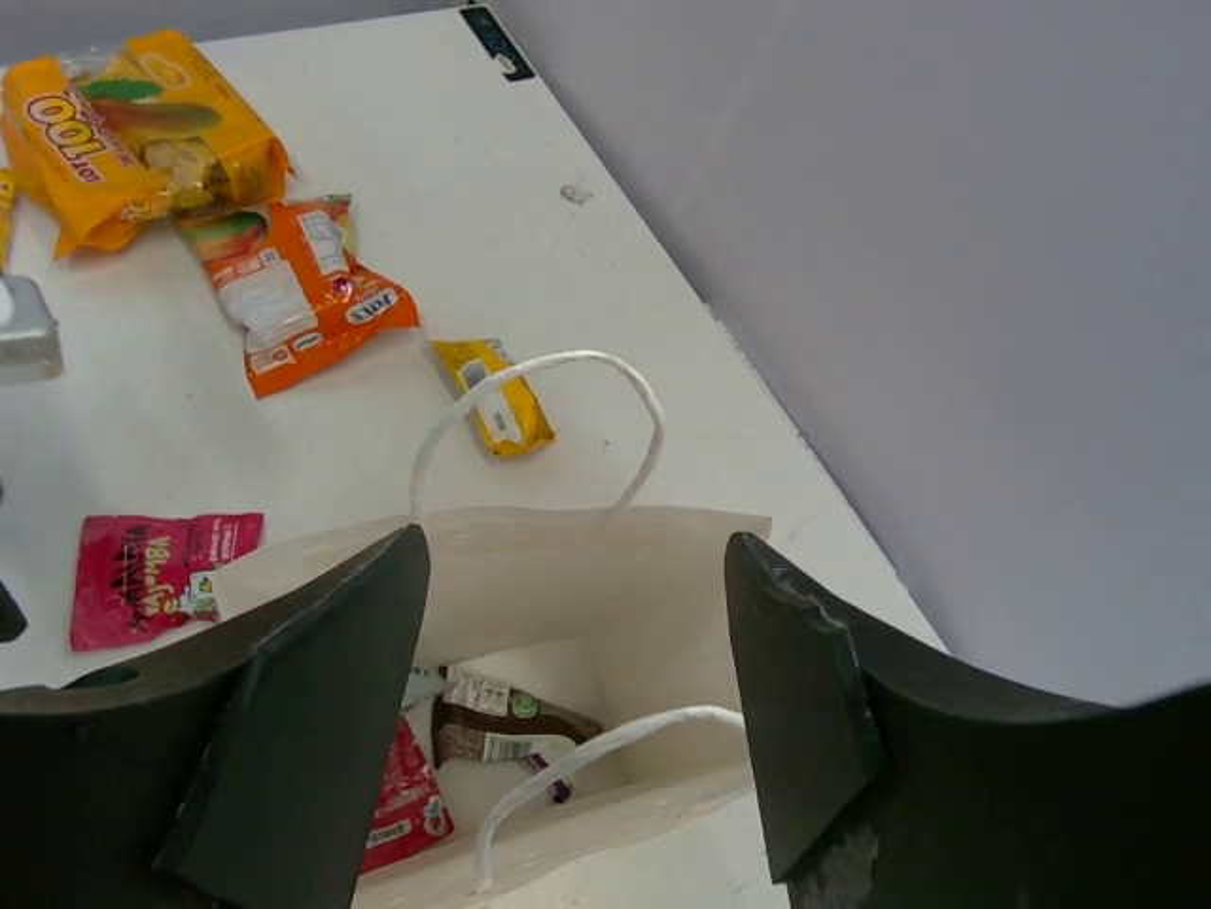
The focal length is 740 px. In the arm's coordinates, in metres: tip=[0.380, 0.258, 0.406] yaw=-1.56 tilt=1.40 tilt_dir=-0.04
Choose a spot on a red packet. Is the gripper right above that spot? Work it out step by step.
Red packet: at (400, 805)
Where the gripper would land: (421, 765)
Gap right in the picture ≈ -0.009 m
Gap up in the picture ≈ -0.022 m
Picture right, in the arm's axes = (cos(yaw), sin(yaw)) = (cos(-1.56), sin(-1.56)) = (0.011, -1.000)
Picture up, in the arm's axes = (-sin(yaw), cos(yaw)) = (1.000, 0.011)
Move = gap right × picture right + gap up × picture up = -0.009 × (0.011, -1.000) + (-0.022) × (1.000, 0.011) = (-0.022, 0.009) m
Goal = tip + move = (0.380, 0.258) + (-0.022, 0.009) = (0.358, 0.267) m
Distance to move = √((-0.022)² + 0.009²) = 0.024 m
Lined up (within 0.02 m)? 0.024 ≥ 0.02, so no
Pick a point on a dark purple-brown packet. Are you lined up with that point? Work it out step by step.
Dark purple-brown packet: at (500, 722)
Where the gripper would land: (421, 765)
Gap right in the picture ≈ 0.047 m
Gap up in the picture ≈ 0.029 m
Picture right, in the arm's axes = (cos(yaw), sin(yaw)) = (cos(-1.56), sin(-1.56)) = (0.011, -1.000)
Picture up, in the arm's axes = (-sin(yaw), cos(yaw)) = (1.000, 0.011)
Move = gap right × picture right + gap up × picture up = 0.047 × (0.011, -1.000) + 0.029 × (1.000, 0.011) = (0.030, -0.047) m
Goal = tip + move = (0.380, 0.258) + (0.030, -0.047) = (0.410, 0.211) m
Distance to move = √(0.030² + (-0.047)²) = 0.056 m
Lined up (within 0.02 m)? 0.056 ≥ 0.02, so no
